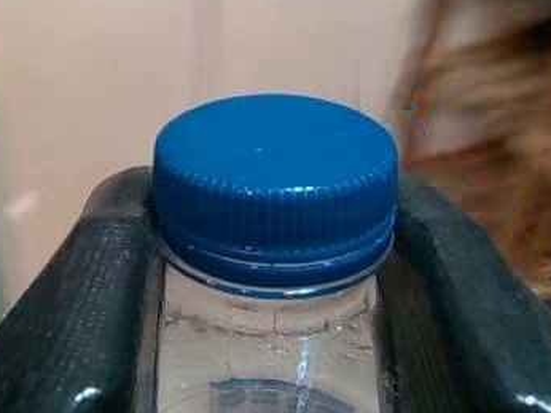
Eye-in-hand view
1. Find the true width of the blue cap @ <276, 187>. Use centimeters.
My estimate is 2.7 cm.
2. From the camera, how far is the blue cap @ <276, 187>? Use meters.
Somewhere near 0.066 m.
